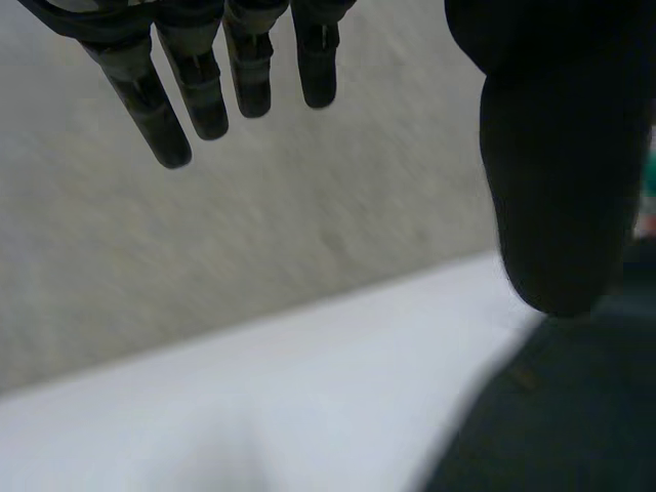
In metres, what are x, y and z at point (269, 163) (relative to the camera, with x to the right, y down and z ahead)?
(-0.098, -0.141, 0.660)

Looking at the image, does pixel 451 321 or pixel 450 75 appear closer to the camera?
pixel 451 321

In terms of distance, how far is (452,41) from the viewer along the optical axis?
752 mm

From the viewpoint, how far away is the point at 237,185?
2.121 feet

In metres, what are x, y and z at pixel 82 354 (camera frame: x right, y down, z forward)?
(-0.370, 0.157, 0.599)

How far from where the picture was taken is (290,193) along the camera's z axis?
2.226ft

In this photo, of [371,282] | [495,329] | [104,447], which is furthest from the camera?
[371,282]

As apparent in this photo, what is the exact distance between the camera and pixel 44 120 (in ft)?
1.792

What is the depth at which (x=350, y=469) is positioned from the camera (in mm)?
313

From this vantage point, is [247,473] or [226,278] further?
[226,278]

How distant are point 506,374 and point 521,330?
10.7 cm

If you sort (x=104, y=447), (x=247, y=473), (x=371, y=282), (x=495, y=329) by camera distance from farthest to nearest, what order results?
(x=371, y=282), (x=495, y=329), (x=104, y=447), (x=247, y=473)

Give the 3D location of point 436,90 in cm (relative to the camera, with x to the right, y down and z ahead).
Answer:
(20.0, -29.7, 74.9)

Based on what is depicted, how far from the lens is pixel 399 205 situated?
753 mm

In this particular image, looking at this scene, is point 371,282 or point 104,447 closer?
point 104,447

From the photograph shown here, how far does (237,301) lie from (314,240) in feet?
0.547

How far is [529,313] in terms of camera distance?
53.0 centimetres

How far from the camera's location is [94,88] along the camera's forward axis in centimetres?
56.2

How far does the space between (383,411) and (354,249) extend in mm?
384

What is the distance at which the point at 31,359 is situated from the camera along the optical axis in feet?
1.894

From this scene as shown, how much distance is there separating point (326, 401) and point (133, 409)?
0.773 feet

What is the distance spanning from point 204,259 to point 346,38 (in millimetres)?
441

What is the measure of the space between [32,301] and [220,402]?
0.338 meters
